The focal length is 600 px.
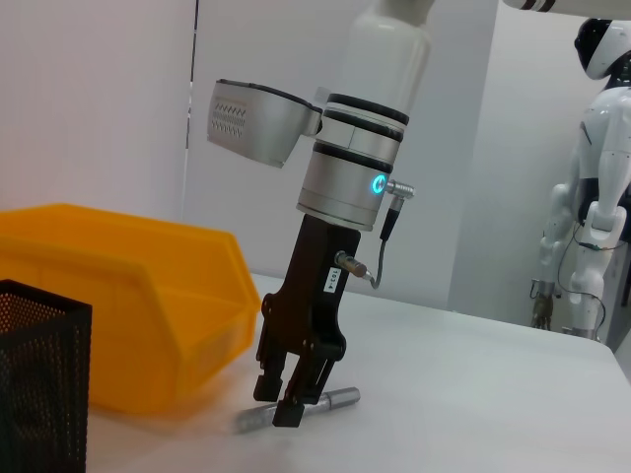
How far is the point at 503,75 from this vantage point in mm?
2415

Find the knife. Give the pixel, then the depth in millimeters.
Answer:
(330,401), 476 millimeters

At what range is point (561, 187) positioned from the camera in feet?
7.274

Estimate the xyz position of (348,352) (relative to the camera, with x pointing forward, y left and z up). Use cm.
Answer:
(61.1, -4.1, -11.5)

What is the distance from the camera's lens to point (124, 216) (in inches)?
21.75

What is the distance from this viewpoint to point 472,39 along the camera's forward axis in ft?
2.512

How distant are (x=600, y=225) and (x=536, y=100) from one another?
2.795ft

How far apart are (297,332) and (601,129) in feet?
5.672

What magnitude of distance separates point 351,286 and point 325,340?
0.466m

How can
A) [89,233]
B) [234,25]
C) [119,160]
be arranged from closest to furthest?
[89,233] < [119,160] < [234,25]

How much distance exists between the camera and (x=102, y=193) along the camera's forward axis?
71.5cm

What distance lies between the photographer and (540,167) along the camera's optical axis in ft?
7.969

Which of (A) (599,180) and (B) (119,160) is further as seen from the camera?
(A) (599,180)

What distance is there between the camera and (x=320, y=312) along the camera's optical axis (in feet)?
1.260

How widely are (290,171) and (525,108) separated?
1.853 m

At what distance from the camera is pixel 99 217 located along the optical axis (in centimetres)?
55.6

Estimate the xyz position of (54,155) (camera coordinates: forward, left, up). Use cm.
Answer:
(63.0, 26.3, 8.8)

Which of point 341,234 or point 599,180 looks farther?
point 599,180
